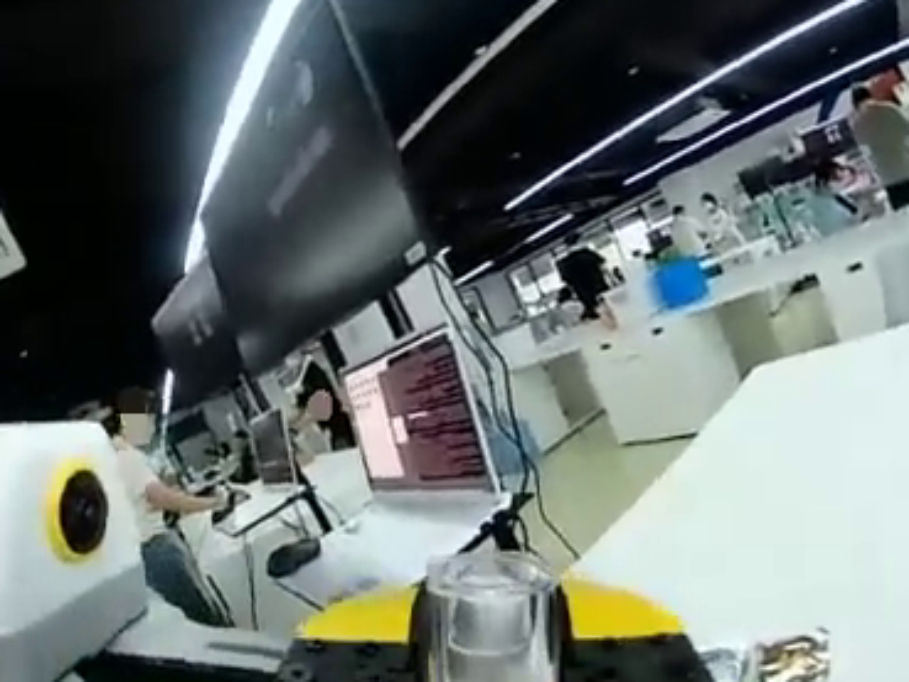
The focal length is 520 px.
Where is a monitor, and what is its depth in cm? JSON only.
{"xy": [415, 414], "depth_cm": 73.0}
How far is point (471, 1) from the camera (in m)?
2.355
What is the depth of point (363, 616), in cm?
8.7
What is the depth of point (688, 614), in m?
0.450
